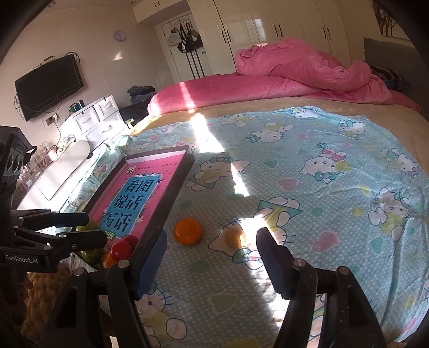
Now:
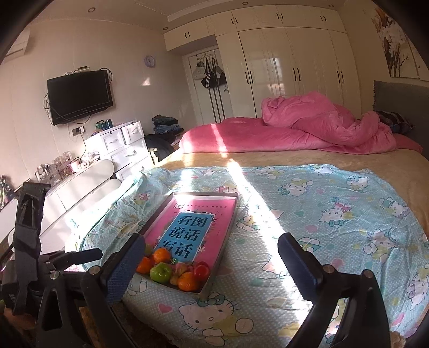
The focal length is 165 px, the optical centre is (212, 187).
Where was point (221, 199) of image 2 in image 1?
[172, 155]
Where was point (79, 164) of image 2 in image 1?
[55, 151]
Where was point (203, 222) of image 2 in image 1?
[148, 186]
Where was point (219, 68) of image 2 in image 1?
[195, 32]
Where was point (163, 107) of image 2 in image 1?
[139, 78]
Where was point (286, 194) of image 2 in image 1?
[255, 141]
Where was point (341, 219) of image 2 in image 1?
[333, 171]
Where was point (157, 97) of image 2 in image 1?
[131, 69]
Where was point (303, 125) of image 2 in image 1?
[281, 70]
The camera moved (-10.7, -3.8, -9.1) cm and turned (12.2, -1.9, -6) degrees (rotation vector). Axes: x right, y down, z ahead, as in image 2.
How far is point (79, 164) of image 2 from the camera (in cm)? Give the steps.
In image 1: (55, 151)
Lens distortion: too large to triangulate
Depth ≈ 109.6 cm
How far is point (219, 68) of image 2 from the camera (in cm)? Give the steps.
In image 1: (195, 32)
Lens distortion: too large to triangulate
Depth ≈ 270.3 cm
